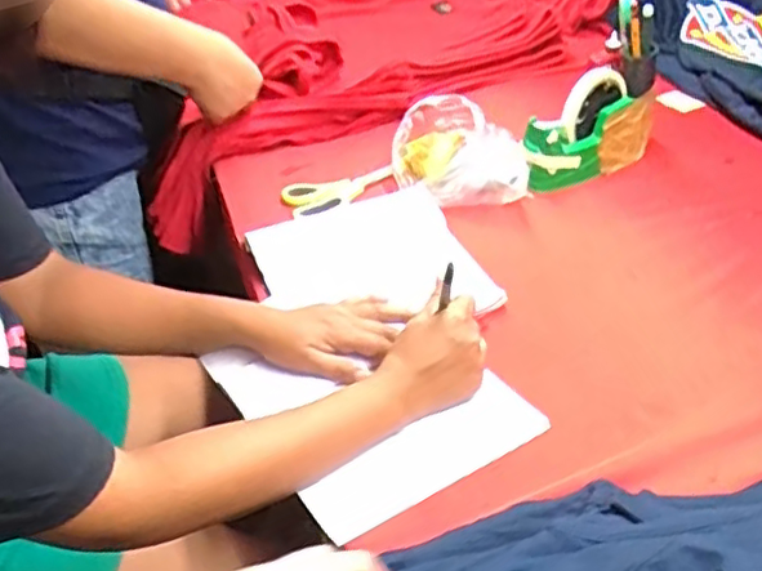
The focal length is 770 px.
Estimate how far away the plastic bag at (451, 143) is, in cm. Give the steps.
Edge pixels: (391, 150), (524, 150)
Real size ~ 15.3 cm
Size in pixels = 524 - 391 = 133 px
Depth = focal length * real size / size in pixels = 770 * 15.3 / 133 = 88.6 cm
